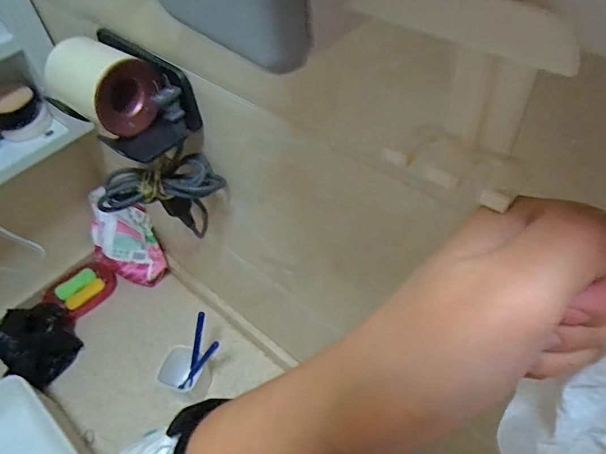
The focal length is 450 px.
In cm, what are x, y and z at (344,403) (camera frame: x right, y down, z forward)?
(1.4, 5.9, 15.0)

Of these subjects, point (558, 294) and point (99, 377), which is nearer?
point (558, 294)

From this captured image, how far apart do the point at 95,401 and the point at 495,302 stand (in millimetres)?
888

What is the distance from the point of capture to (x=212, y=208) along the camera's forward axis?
61.7cm

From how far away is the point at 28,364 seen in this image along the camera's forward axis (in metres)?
0.846

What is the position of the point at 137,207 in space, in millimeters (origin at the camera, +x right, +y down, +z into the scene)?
(-326, -38, 877)

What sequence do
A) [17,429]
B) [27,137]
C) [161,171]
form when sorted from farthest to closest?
[17,429], [27,137], [161,171]

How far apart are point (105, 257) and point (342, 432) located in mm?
917

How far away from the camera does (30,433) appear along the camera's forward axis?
77.2 cm

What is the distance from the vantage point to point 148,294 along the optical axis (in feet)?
3.090

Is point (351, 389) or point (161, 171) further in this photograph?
point (161, 171)

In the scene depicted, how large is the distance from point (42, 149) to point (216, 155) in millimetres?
378

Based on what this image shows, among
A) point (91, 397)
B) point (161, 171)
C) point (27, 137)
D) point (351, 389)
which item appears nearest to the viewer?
point (351, 389)

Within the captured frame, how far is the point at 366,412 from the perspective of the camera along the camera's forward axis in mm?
144

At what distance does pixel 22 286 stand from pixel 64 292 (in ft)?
0.270

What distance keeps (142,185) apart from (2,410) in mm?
525

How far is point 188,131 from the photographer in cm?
47.3

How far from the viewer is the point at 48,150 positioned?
0.718 m

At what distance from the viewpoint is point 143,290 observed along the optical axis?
944 mm

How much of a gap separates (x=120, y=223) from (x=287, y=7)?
0.878 m

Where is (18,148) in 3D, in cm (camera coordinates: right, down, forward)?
(-43.0, -12.0, 67.6)

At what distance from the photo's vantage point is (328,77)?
0.310m

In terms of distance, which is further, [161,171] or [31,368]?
[31,368]
